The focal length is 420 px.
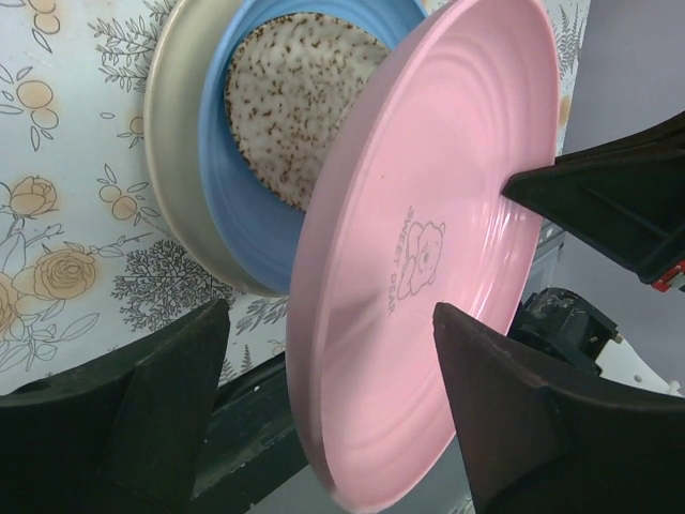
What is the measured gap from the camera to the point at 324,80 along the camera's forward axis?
24.9 cm

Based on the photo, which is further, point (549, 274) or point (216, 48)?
point (549, 274)

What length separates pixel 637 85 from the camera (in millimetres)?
515

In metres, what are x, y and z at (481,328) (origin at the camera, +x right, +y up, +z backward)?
(0.040, -0.018, -0.114)

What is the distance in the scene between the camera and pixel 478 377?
10.3 centimetres

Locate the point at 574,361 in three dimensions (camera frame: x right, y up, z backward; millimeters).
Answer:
(213, -89, -369)

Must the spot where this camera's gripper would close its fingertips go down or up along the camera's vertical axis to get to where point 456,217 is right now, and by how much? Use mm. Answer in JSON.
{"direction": "up", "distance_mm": 39}

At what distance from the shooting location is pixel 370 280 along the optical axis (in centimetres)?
15.1

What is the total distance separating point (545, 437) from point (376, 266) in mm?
89

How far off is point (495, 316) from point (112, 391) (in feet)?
0.717

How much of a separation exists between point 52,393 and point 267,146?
18.8 centimetres

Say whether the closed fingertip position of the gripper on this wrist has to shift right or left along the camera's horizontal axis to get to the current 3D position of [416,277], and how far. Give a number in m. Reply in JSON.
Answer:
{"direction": "right", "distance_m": 0.038}

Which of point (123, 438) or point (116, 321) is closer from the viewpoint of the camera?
point (123, 438)

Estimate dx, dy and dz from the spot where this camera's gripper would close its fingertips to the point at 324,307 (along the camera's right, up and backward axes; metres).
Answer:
(-0.001, 0.007, 0.049)

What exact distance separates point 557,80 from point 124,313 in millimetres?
247

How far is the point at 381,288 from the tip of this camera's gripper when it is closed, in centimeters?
2.4

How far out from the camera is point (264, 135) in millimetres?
233

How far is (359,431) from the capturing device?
0.167 meters

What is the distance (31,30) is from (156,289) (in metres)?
0.132

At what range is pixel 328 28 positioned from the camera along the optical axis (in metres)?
0.233

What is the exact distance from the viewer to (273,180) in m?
0.243

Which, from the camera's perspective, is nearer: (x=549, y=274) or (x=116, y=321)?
(x=116, y=321)

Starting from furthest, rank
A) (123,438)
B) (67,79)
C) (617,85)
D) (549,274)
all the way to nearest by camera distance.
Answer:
(549,274) → (617,85) → (67,79) → (123,438)

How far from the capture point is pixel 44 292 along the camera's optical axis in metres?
0.201

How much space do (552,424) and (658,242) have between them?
19.4cm

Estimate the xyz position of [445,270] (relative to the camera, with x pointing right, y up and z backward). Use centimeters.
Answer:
(5.5, -0.5, -20.8)

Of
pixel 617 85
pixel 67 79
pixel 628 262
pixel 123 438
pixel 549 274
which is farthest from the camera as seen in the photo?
pixel 549 274
